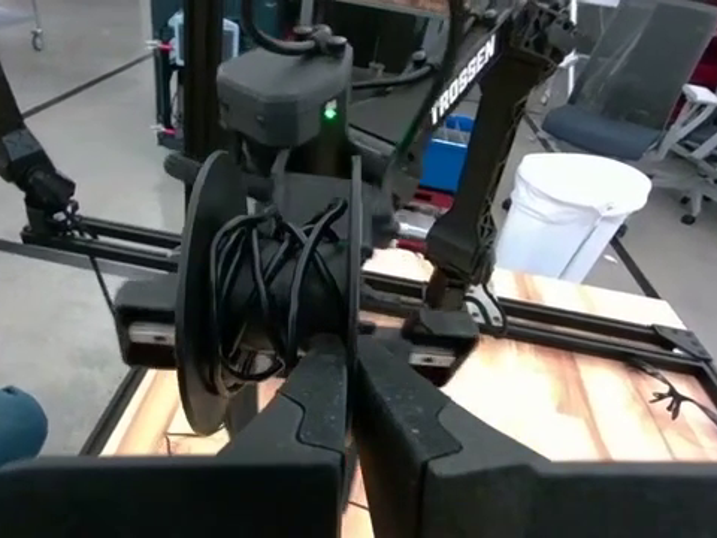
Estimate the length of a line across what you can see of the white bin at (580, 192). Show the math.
Real span: about 37.8 cm
Edges: (512, 201), (617, 230)
Span in the image = sqrt((617 - 512)^2 + (230 - 201)^2) = 109 px
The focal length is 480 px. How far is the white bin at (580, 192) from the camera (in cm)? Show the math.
Depth = focal length * real span / span in the image = 480 * 37.8 / 109 = 166.5 cm
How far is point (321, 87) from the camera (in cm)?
23.5
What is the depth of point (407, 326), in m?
0.256
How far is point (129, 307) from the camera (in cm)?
22.6
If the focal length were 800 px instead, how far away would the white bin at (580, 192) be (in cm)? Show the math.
Depth = focal length * real span / span in the image = 800 * 37.8 / 109 = 277.4 cm
